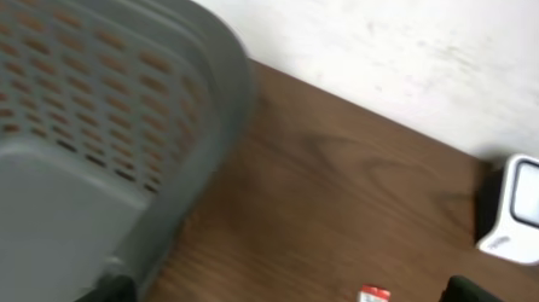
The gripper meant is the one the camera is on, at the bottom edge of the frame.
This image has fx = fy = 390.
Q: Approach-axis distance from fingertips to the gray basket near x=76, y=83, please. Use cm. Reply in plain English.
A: The gray basket: 24.9 cm.
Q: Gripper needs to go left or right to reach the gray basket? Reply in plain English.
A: It's left for the gray basket.
